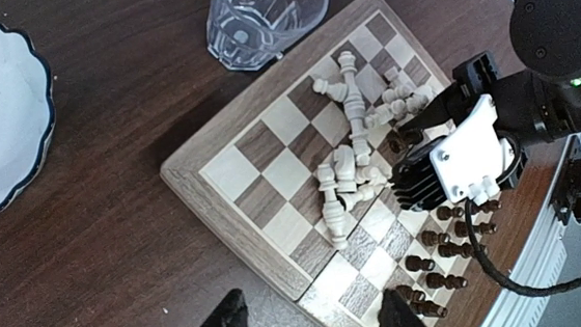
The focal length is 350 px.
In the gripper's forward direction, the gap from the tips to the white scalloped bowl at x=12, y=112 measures 12.0cm.
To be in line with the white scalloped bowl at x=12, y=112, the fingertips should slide 22.8cm to the left.
